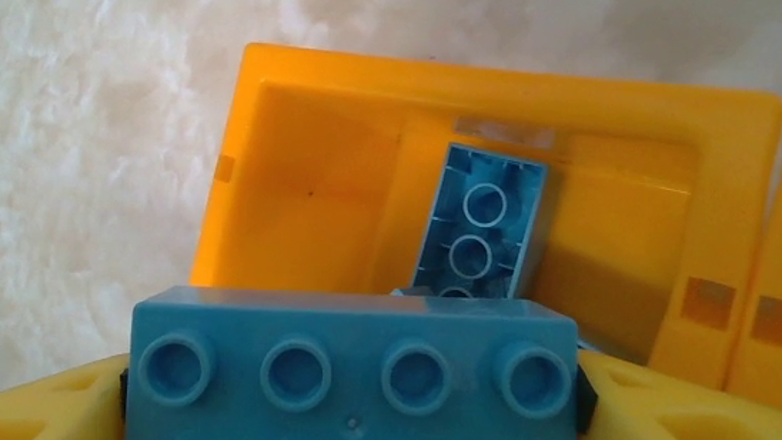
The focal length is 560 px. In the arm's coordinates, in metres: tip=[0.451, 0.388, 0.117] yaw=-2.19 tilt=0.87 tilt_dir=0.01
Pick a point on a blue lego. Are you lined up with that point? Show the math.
Blue lego: pixel (483, 243)
Where the gripper would land if it went straight down: (352, 382)
Error right in the image ≈ -0.005 m (as if seen from straight overhead; perspective puts the point's pixel right of the landing spot)
Error up in the image ≈ 0.028 m
Image right, in the arm's axes = (cos(yaw), sin(yaw)) = (cos(-2.19), sin(-2.19)) = (-0.580, -0.814)
Image up, in the arm's axes = (-sin(yaw), cos(yaw)) = (0.814, -0.580)
Move = error right * image right + error up * image up = -0.005 * (-0.580, -0.814) + 0.028 * (0.814, -0.580) = (0.026, -0.012) m
New position = tip + move = (0.451, 0.388) + (0.026, -0.012) = (0.477, 0.376) m
Length of the move = sqrt(0.026^2 + (-0.012)^2) = 0.029 m
Lined up (within 0.02 m)? 0.029 >= 0.02, so no
